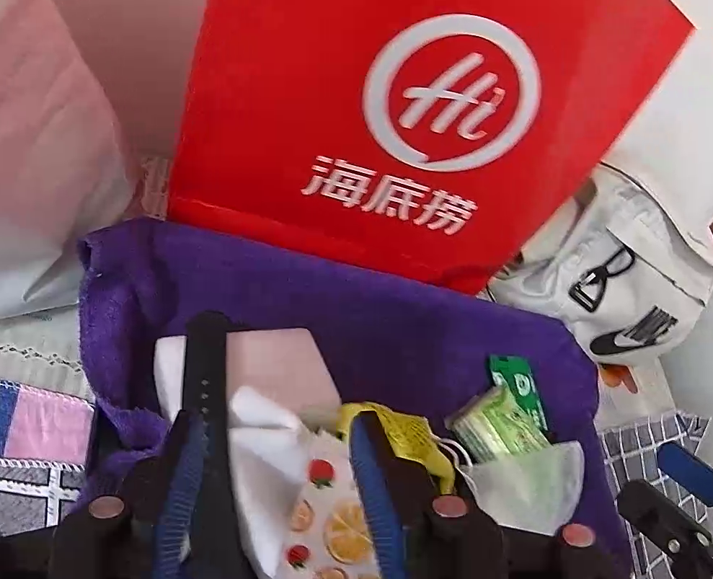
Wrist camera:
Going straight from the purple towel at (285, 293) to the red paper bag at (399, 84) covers 13.2 centimeters.
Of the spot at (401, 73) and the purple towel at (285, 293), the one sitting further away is the purple towel at (285, 293).
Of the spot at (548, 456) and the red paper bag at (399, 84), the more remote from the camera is the spot at (548, 456).
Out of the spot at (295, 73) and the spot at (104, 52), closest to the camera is the spot at (295, 73).
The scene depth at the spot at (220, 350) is 18.3 centimeters.
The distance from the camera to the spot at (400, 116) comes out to 19.2 centimeters.
